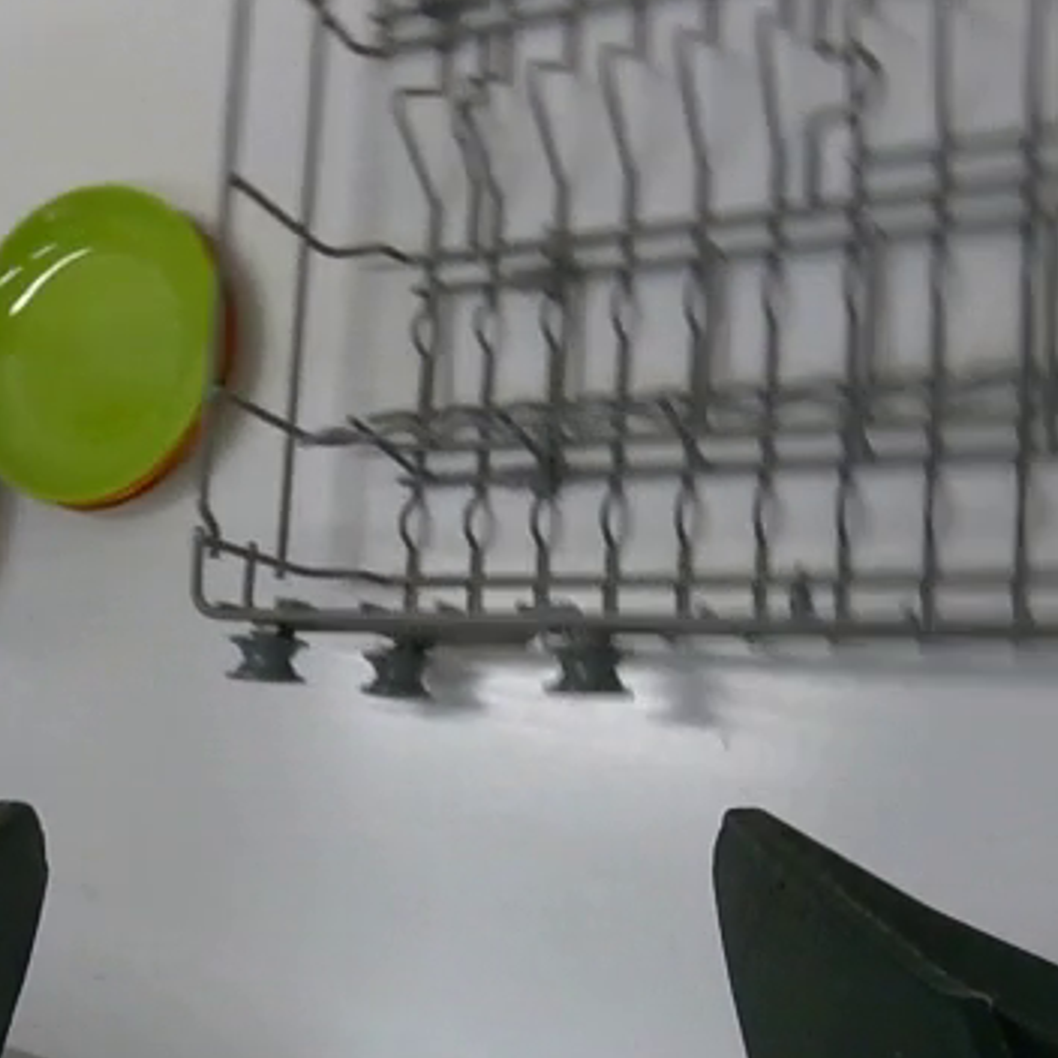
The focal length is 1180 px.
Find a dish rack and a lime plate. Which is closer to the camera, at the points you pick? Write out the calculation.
Dish rack: at (743, 308), depth ~ 44.9 cm
Lime plate: at (88, 308), depth ~ 57.2 cm
Comparison: 44.9 < 57.2
Closer: dish rack
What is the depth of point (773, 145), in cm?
44.7
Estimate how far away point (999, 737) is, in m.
0.401
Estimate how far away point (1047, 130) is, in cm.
40.9
